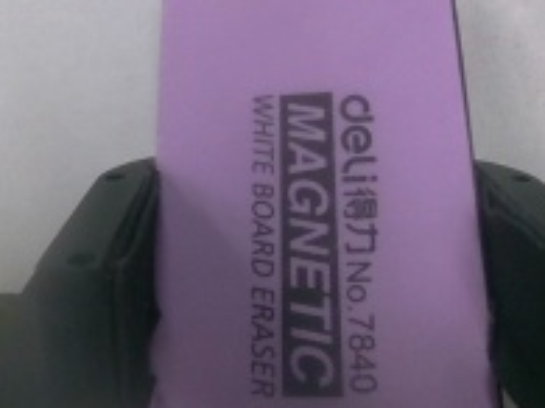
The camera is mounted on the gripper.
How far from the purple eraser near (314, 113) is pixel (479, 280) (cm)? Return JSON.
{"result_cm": 3.1}
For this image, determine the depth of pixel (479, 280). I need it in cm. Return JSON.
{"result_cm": 7.7}
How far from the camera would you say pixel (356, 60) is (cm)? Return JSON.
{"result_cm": 8.6}
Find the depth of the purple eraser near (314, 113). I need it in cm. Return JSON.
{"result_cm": 8.4}
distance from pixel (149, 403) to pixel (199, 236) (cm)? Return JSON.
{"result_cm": 2.2}
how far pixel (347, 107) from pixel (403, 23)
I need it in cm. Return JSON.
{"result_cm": 1.5}
